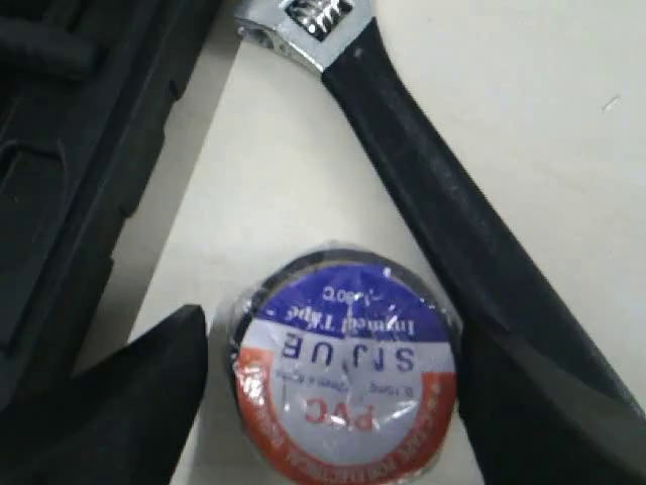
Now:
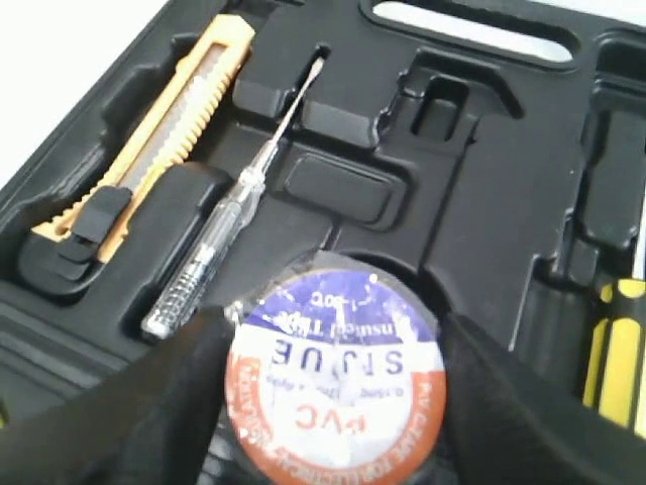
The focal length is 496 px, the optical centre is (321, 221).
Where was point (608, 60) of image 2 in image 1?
out of view
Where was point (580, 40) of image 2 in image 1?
out of view
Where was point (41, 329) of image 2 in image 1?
out of view
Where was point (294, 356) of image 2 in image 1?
moved
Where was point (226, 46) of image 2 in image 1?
out of view
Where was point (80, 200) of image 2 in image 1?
out of view
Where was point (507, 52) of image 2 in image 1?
out of view
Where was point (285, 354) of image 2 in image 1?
moved
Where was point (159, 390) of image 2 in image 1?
on the gripper
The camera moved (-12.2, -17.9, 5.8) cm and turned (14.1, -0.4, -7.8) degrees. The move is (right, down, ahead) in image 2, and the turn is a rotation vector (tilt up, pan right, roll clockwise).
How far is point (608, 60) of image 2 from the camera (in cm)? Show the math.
Match in image 1: out of view, so can't triangulate
Depth ~ 22.4 cm
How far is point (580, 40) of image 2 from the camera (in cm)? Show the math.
Match in image 1: out of view, so can't triangulate
Depth ~ 21.9 cm
